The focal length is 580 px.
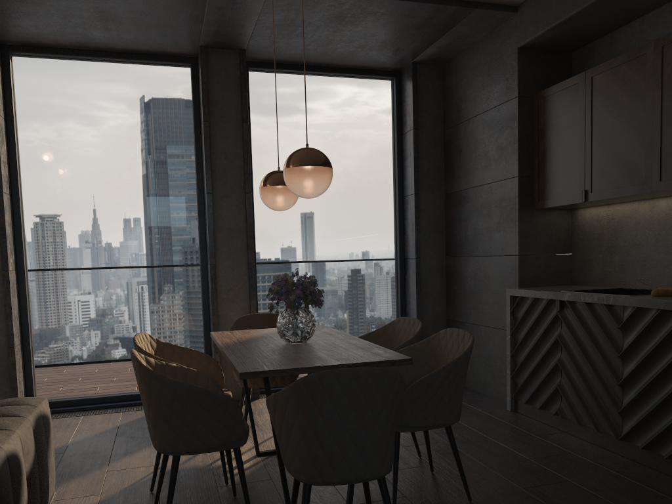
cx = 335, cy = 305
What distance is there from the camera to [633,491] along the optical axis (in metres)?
2.93

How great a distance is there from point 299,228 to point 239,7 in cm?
196

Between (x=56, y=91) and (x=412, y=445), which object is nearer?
(x=412, y=445)

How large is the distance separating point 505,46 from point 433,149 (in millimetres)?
1198

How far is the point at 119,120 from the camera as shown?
16.2 ft

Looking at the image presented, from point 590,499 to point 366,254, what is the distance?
3.29 m

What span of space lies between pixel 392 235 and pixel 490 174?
49.1 inches

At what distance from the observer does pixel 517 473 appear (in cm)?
322

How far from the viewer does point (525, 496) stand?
2.92 meters

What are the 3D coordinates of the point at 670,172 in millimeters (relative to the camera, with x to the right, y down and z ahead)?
(1890, -751, 3275)

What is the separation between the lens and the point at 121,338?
5.06 metres

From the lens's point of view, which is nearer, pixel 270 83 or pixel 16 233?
pixel 16 233

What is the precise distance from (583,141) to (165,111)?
3.40 metres

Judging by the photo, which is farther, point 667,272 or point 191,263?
point 191,263

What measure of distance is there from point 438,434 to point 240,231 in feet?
7.88

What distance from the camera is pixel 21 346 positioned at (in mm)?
4781

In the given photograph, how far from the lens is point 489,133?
15.6 ft

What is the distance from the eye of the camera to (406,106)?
5.50 meters

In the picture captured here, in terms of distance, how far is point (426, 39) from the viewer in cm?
479

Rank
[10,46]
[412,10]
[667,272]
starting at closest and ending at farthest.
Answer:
[667,272], [412,10], [10,46]

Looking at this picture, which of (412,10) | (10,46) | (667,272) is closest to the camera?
(667,272)

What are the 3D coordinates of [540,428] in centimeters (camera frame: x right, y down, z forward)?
(143, 86, 404)

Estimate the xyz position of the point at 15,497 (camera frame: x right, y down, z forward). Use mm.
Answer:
(-1188, 714, 2148)
